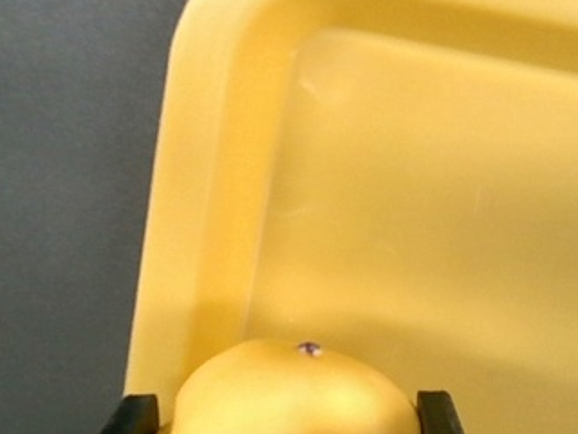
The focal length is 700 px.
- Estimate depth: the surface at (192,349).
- Around 176 millimeters
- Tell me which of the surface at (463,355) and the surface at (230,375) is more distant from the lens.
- The surface at (463,355)
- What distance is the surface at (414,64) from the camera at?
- Around 175 millimeters
